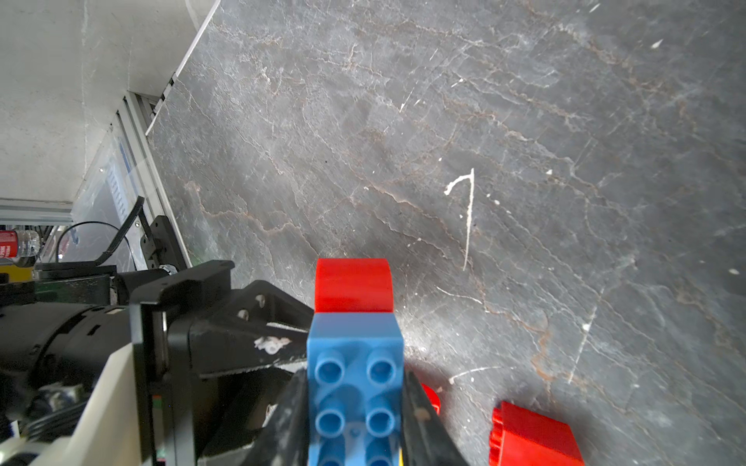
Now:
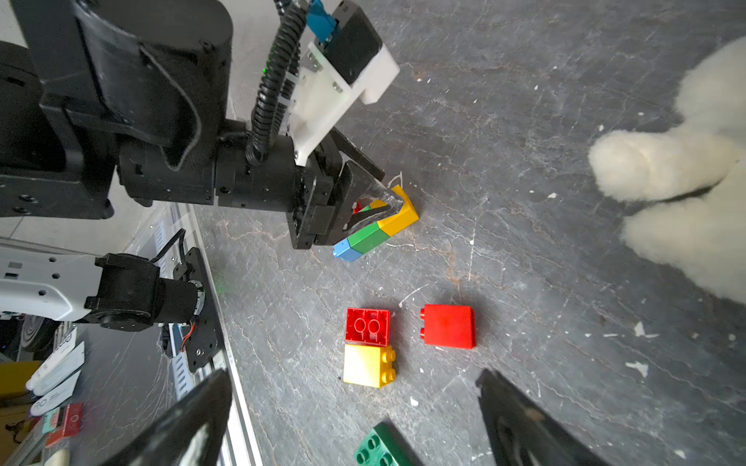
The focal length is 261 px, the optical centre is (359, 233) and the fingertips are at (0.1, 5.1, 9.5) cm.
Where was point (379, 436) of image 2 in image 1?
out of view
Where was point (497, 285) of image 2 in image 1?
[617, 405]
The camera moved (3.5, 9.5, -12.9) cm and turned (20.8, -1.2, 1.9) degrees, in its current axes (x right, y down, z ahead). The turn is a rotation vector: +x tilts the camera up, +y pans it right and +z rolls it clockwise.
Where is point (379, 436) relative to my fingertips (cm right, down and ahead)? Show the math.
Match in image 1: out of view, so can't triangulate
Depth by eye ≈ 23.5 cm
Right of the camera ≈ 1.8 cm
Down from the camera ≈ 17.1 cm
From the fingertips = (right, down, depth) - fingertips = (1.8, 17.1, 23.5) - (0.1, 5.1, 9.5) = (1.7, 12.0, 14.0) cm
Between the fingers? no
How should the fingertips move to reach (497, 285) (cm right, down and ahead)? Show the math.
Match in image 1: (617, 405)
Lens distortion: small
Corrected for the turn = (617, 405) rotated by (-20.8, 1.2, -1.9) degrees = (752, 589)
Parallax in y = 589 - 285 = 304 px
Pixels from centre = 589 - 233 = 356 px
Depth = (focal length * move down - pixels from centre * move ahead) / parallax = (261 * 9.5 - 356 * (-12.9)) / 304 = (2479.5 - (-4592.4)) / 304 = 7071.9 / 304 = 23.3 cm
Right of the camera ≈ 12.4 cm
Down from the camera ≈ 4.3 cm
From the fingertips = (right, down, depth) - fingertips = (12.4, 4.3, 23.3) - (0.1, 5.1, 9.5) = (12.3, -0.8, 13.8) cm
Between the fingers? no
